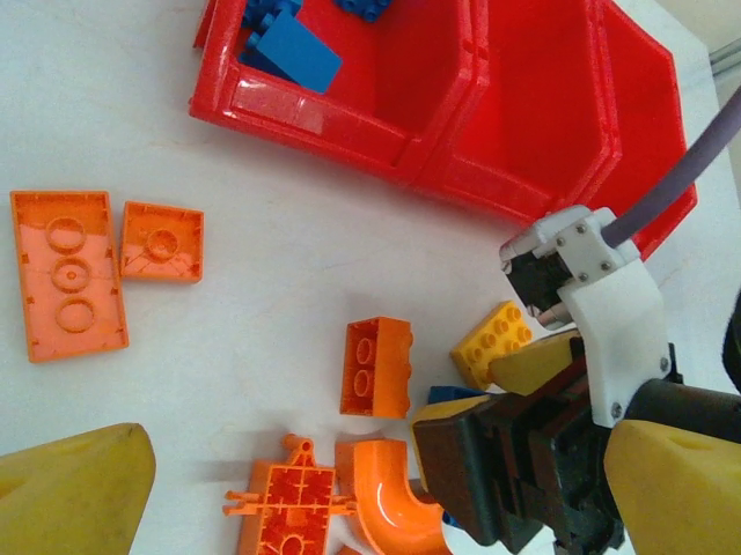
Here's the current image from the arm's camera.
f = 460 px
<question>With the camera looking straight north, which compass direction, east or west, leads from the small orange square located at (x=163, y=236) toward the block located at (x=376, y=372)?
(A) west
(B) east</question>
<answer>B</answer>
<question>Suppose a straight sweep across the picture passes the block located at (x=376, y=372) and then the small orange square located at (x=163, y=236). Does it end on the left or right side?
(A) left
(B) right</question>
<answer>A</answer>
